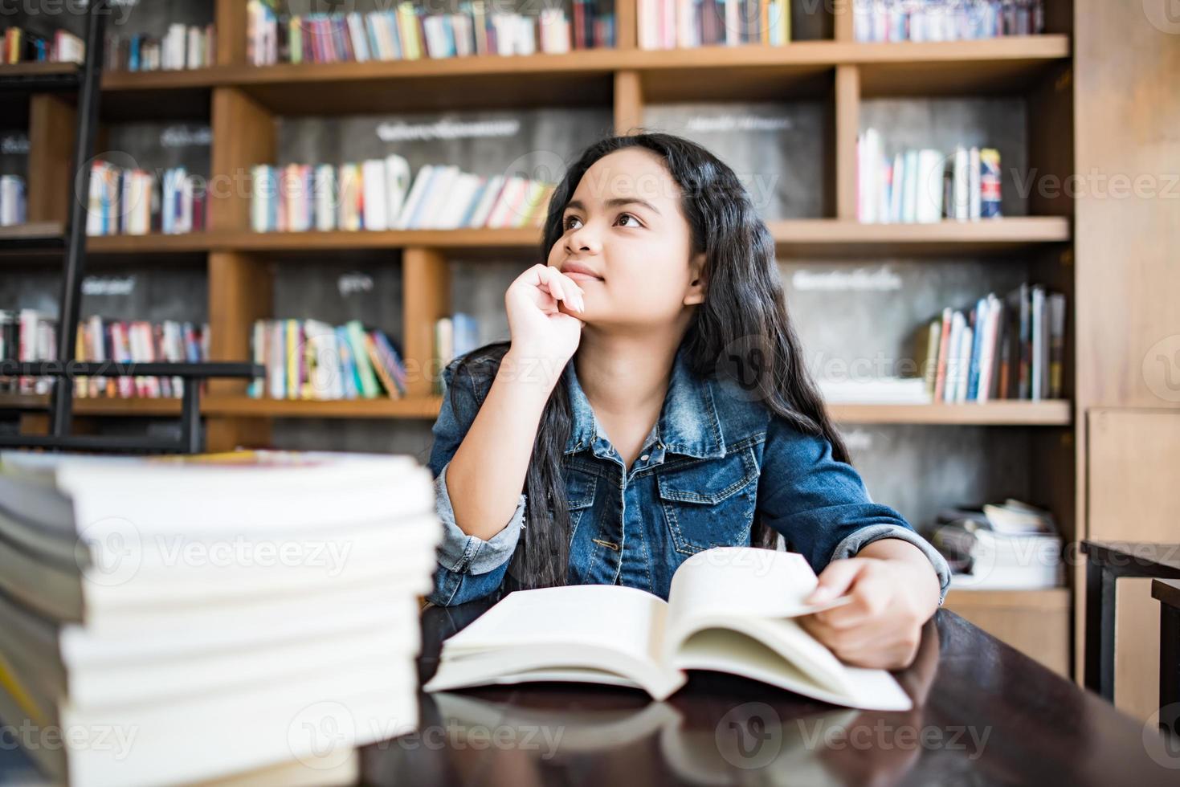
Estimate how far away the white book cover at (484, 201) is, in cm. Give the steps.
Edges: (498, 175), (474, 227)
Real span ≈ 18.3 cm
Span in pixels = √((498 − 474)² + (227 − 175)²) = 57 px
Focal length ≈ 770 px
Distance = focal length × real span ÷ span in pixels = 770 × 18.3 ÷ 57 = 247.2 cm
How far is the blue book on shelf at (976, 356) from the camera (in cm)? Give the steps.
Edges: (981, 299), (971, 401)
Real span ≈ 30.6 cm
Span in pixels = √((981 − 971)² + (401 − 299)²) = 102 px
Distance = focal length × real span ÷ span in pixels = 770 × 30.6 ÷ 102 = 231.0 cm
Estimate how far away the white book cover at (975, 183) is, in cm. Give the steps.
Edges: (975, 147), (974, 220)
Real span ≈ 22.0 cm
Span in pixels = √((975 − 974)² + (220 − 147)²) = 73 px
Distance = focal length × real span ÷ span in pixels = 770 × 22.0 ÷ 73 = 232.1 cm
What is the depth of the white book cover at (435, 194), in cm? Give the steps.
Edges: (449, 167), (422, 228)
Real span ≈ 21.7 cm
Span in pixels = √((449 − 422)² + (228 − 167)²) = 67 px
Distance = focal length × real span ÷ span in pixels = 770 × 21.7 ÷ 67 = 249.4 cm
